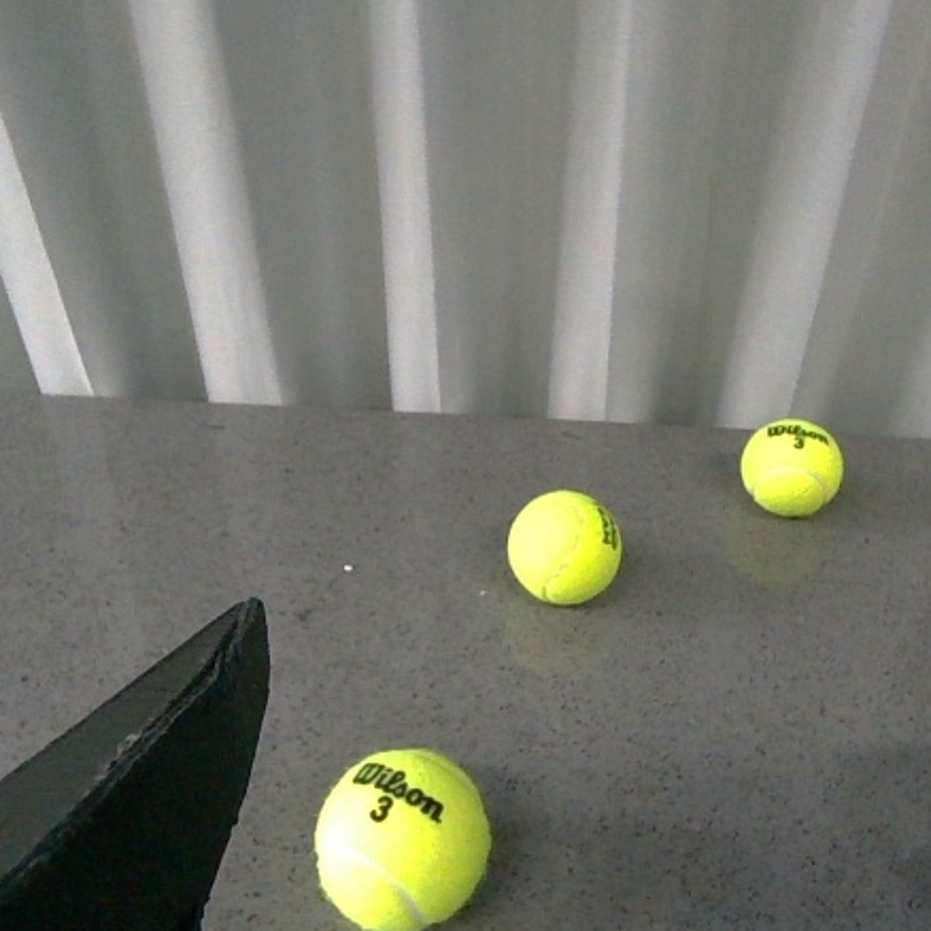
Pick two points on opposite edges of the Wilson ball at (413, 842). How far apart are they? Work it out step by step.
Physical span ≈ 6.9 cm
Edges: (313, 842), (492, 842)
Apparent span = 492 - 313 = 179 px
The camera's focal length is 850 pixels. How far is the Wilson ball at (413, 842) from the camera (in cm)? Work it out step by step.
Distance from the camera = focal length × physical span / apparent span = 850 × 6.9 / 179 = 32.8 cm
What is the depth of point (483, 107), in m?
0.591
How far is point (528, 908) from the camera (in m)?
0.350
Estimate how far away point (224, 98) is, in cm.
57.7
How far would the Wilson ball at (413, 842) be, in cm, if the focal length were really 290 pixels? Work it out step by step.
Distance from the camera = focal length × physical span / apparent span = 290 × 6.9 / 179 = 11.2 cm
